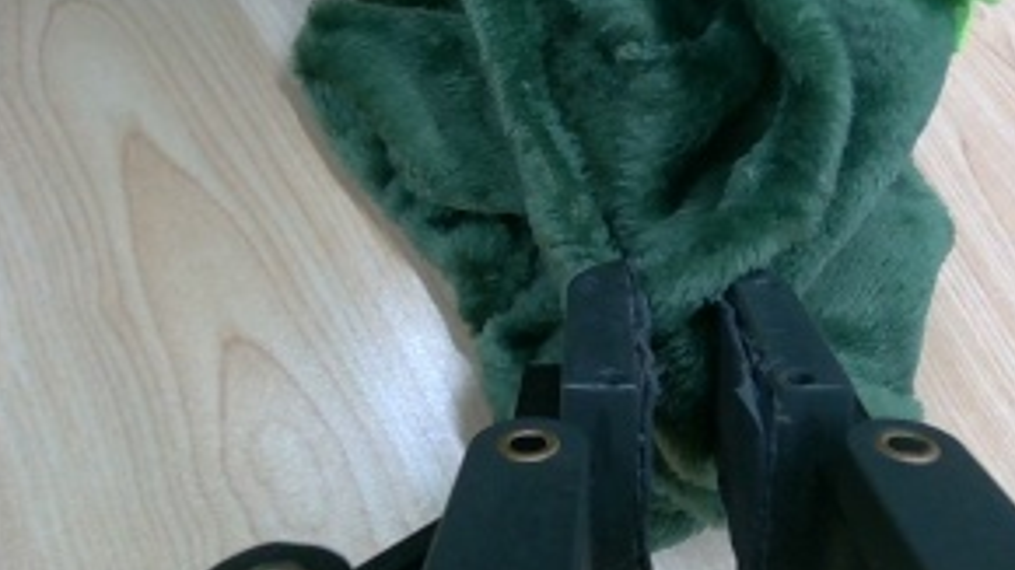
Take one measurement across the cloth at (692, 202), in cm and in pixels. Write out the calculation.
True span ≈ 13.3 cm
Edge pixels: (345, 163), (950, 232)
Span in pixels = √((950 − 345)² + (232 − 163)²) = 609 px
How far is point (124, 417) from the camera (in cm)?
15.0
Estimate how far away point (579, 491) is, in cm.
6.3
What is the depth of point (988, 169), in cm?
25.4
